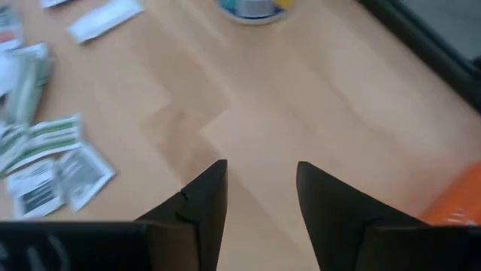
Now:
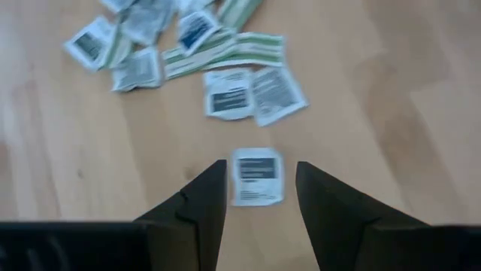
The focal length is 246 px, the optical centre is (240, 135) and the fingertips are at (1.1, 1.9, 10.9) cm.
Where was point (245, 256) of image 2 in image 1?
out of view
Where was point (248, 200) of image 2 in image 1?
out of view
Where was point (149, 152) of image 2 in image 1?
out of view
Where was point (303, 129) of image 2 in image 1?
[117, 197]
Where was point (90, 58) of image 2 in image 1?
out of view
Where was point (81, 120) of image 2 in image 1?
out of view
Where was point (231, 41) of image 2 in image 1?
[24, 138]
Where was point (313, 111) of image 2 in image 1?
[122, 177]
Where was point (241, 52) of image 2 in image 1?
[36, 146]
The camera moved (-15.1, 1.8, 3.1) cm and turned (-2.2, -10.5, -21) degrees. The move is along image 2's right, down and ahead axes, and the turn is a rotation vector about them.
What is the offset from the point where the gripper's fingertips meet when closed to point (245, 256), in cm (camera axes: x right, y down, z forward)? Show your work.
In image 1: out of view, so can't triangulate
Depth ≈ 22.8 cm
Right of the camera = (x - centre x) × depth / focal length = (245 - 240) × 22.8 / 246 = 0.5 cm
Down from the camera = (y - centre y) × depth / focal length = (256 - 135) × 22.8 / 246 = 11.2 cm
Offset = (right, down, depth) - fingertips = (0.5, 11.2, 22.8) - (1.1, 1.9, 10.9) = (-0.6, 9.3, 11.9) cm
Between the fingers? no
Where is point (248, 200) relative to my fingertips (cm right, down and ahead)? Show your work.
In image 1: out of view, so can't triangulate
Depth ≈ 23.4 cm
Right of the camera = (x - centre x) × depth / focal length = (248 - 240) × 23.4 / 246 = 0.8 cm
Down from the camera = (y - centre y) × depth / focal length = (200 - 135) × 23.4 / 246 = 6.2 cm
Offset = (right, down, depth) - fingertips = (0.8, 6.2, 23.4) - (1.1, 1.9, 10.9) = (-0.3, 4.3, 12.5) cm
Between the fingers? no
